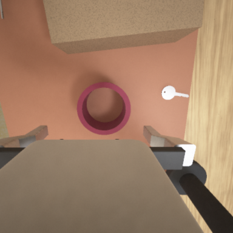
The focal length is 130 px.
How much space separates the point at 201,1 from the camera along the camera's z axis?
0.167 meters

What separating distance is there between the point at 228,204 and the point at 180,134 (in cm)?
25.8

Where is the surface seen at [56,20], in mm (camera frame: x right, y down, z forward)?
(-78, -124, 162)

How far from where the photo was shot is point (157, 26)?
0.562ft

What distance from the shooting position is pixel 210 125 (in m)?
0.295

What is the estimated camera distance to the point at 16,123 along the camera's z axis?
0.267m

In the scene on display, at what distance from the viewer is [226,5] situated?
23.5cm

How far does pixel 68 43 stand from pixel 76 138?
186 mm

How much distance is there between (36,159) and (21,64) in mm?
265

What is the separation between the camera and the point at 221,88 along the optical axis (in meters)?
0.273

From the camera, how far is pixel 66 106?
0.264 meters

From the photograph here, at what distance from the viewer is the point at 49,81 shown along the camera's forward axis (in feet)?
0.817

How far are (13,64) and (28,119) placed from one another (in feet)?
0.370

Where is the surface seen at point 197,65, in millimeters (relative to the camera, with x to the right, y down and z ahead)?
(157, -100, 258)

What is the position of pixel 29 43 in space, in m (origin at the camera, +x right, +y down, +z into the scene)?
(-0.162, -0.134, 0.229)

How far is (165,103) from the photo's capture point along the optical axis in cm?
27.5
